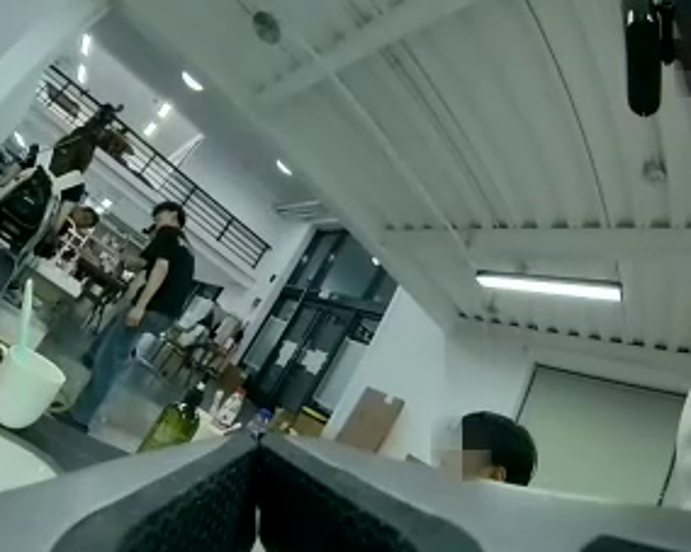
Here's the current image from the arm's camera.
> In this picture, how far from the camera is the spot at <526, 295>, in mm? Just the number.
3720
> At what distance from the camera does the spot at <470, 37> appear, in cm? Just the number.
170.4
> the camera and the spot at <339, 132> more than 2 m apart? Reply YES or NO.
YES.
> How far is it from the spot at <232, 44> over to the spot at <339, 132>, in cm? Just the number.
108.8
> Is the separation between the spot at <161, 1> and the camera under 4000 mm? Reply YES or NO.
YES.
